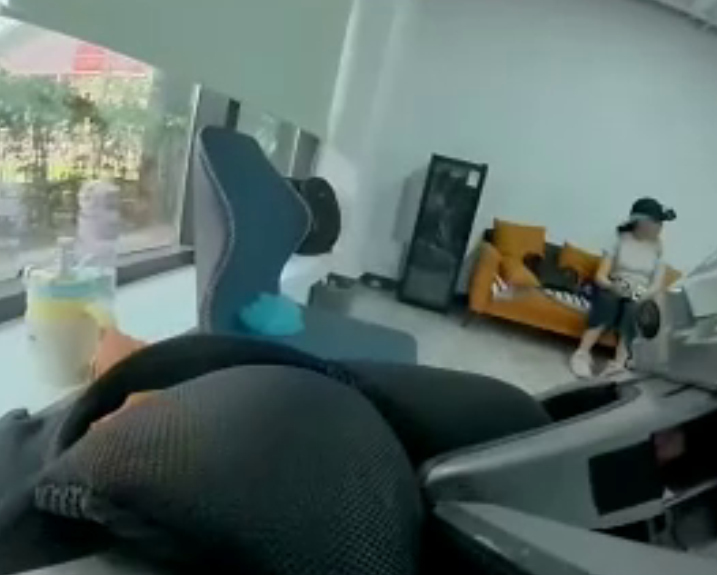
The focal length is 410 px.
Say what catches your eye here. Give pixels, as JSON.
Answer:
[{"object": "strap", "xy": [273, 486]}]

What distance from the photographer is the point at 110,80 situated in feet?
2.952

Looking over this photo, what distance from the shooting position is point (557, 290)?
268.2cm

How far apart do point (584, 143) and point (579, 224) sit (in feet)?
2.194

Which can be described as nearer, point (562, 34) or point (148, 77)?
point (148, 77)

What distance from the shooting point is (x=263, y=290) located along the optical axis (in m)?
0.968

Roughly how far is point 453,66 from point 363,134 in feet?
4.749

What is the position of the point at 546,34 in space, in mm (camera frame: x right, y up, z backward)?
(1494, 2055, -2847)

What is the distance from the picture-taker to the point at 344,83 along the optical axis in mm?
2137

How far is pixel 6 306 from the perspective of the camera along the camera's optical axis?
70.6 centimetres

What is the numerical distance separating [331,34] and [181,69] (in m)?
1.158

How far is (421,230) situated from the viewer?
2932mm

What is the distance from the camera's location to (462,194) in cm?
281.6

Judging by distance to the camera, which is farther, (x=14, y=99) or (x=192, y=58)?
(x=192, y=58)

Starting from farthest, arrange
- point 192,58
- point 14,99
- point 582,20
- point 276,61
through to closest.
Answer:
point 582,20
point 276,61
point 192,58
point 14,99

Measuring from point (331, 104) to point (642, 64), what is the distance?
2682 mm

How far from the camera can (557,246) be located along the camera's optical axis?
10.207 feet

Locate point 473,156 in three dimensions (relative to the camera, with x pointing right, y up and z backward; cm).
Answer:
(91.4, 105.9, -316.7)
